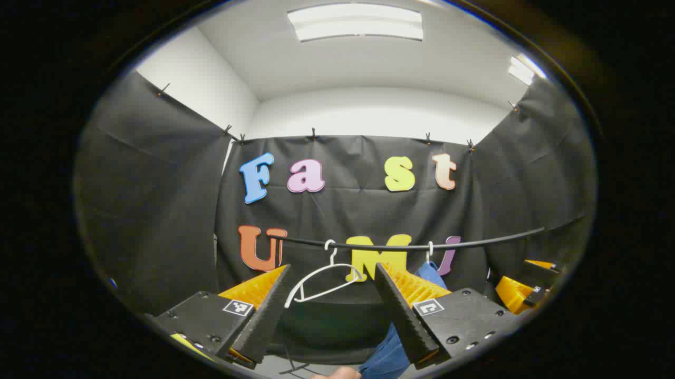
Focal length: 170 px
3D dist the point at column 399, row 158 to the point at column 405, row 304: 89.5 cm.
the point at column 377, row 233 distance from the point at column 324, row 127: 128.0 cm.
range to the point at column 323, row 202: 84.5 cm.
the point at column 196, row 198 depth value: 61.9 cm.
